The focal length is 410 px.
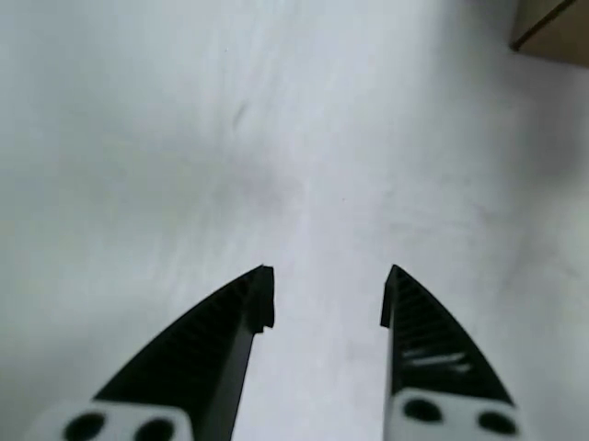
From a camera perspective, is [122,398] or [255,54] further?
[255,54]

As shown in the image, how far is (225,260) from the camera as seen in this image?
18.4 centimetres

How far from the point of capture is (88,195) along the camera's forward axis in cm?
18.5

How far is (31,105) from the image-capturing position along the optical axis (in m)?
0.188

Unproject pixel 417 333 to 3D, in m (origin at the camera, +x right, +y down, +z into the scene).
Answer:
(0.029, 0.027, 0.098)

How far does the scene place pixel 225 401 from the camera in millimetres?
91

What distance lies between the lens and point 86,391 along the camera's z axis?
180 millimetres

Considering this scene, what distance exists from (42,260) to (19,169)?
0.042 metres

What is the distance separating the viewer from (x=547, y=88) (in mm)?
191

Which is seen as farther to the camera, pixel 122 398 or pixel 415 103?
pixel 415 103

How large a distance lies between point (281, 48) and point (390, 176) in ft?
0.254

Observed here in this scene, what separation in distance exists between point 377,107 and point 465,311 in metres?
0.099

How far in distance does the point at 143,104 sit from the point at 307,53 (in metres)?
0.078

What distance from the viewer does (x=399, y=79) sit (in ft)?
0.625

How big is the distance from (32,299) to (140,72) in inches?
4.40

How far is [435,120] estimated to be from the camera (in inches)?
7.45

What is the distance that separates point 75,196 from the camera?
0.608 ft

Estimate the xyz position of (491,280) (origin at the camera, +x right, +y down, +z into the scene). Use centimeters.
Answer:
(8.7, 2.7, 18.5)

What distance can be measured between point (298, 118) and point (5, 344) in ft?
0.534

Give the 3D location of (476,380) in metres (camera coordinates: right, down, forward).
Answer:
(0.036, 0.032, 0.083)
